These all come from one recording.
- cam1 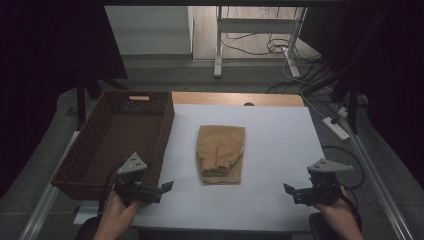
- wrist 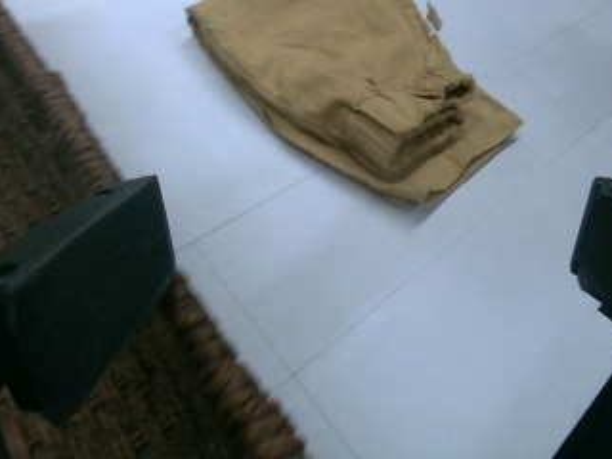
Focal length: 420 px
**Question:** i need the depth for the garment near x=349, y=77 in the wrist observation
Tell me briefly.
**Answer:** That's 26.7 centimetres.

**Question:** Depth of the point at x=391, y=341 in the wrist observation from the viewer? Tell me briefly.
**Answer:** I'd say 21.1 centimetres.

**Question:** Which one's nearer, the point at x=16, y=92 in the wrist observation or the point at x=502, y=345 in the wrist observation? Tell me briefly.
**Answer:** The point at x=502, y=345 in the wrist observation, it seems.

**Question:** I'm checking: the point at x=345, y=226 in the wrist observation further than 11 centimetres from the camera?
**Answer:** yes

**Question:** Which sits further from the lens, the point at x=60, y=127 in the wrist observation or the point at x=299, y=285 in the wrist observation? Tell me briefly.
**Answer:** I'd go with the point at x=299, y=285 in the wrist observation.

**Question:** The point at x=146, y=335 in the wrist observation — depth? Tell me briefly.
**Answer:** Maybe 20.3 centimetres.

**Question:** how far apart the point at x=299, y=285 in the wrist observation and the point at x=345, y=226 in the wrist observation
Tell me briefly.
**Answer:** Close to 4.7 centimetres.

